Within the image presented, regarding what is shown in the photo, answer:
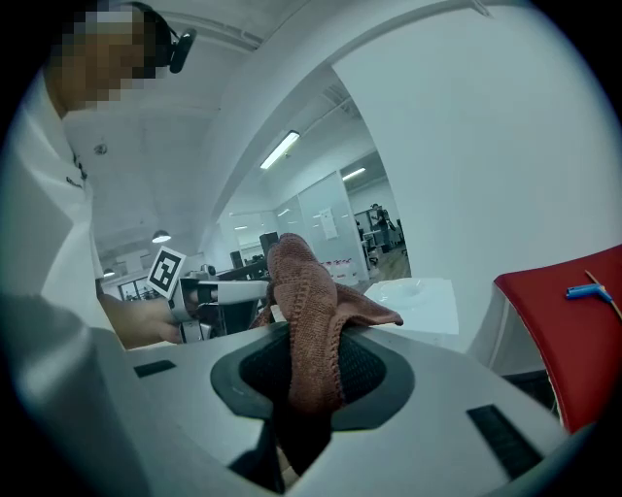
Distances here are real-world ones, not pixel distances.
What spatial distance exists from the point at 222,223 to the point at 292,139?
2.767m

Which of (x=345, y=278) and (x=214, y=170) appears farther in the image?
(x=345, y=278)

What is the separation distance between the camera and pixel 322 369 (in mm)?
78

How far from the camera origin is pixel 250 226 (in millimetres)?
4203

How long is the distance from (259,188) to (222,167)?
103.35 inches

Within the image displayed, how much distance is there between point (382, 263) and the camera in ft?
12.347

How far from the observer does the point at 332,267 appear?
3.301 metres

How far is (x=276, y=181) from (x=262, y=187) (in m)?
0.507

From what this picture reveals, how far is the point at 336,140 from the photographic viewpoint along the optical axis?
261.9 cm

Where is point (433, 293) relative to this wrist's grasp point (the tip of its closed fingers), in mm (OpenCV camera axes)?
(330, 66, 217)

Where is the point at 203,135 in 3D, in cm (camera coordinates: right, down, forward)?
(-187.1, -193.1, 173.2)

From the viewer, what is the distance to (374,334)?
7.6 centimetres

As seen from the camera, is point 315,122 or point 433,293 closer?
point 433,293

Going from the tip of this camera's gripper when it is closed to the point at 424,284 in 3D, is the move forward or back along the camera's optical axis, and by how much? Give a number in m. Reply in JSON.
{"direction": "forward", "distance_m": 0.262}

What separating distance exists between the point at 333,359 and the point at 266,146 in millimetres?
1766

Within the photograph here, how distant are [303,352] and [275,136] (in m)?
1.672

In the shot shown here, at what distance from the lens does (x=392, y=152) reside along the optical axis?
55.0 cm

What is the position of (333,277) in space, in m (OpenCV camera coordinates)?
(0.439, 0.633, 3.310)

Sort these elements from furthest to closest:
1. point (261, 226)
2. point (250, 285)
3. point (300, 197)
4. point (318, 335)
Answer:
point (261, 226)
point (300, 197)
point (250, 285)
point (318, 335)

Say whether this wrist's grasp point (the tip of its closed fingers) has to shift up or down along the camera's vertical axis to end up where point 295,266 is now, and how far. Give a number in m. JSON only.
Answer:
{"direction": "up", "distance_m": 0.041}

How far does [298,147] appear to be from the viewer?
125.36 inches

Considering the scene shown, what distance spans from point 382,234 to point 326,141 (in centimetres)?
353.6

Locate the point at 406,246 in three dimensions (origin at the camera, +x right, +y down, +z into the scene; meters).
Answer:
(0.425, -0.017, 0.613)

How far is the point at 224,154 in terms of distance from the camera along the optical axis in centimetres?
154.3

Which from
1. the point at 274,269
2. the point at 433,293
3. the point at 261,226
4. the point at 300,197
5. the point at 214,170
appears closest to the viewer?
the point at 274,269

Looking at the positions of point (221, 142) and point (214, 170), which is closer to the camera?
point (221, 142)

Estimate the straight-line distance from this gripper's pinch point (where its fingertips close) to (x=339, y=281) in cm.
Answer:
323.2
